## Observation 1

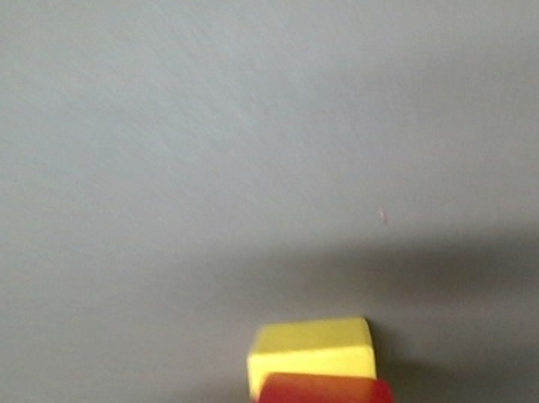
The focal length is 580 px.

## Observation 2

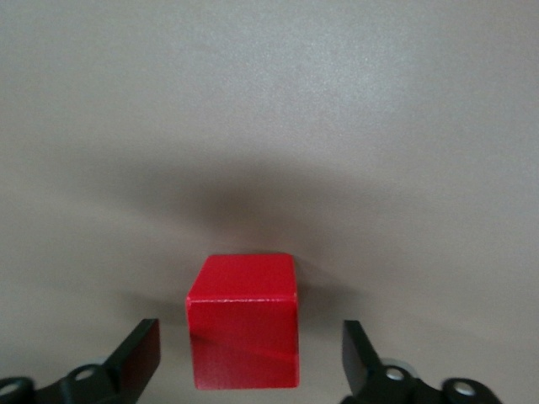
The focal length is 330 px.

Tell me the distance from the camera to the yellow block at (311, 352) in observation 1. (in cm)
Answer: Its depth is about 23.5 centimeters.
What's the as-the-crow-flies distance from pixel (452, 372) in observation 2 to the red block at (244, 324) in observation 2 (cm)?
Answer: Just about 14.9 centimeters.
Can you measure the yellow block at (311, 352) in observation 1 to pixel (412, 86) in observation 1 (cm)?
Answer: ~12.8 centimeters
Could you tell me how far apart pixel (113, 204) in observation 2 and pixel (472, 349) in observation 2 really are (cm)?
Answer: Looks like 22.9 centimeters.
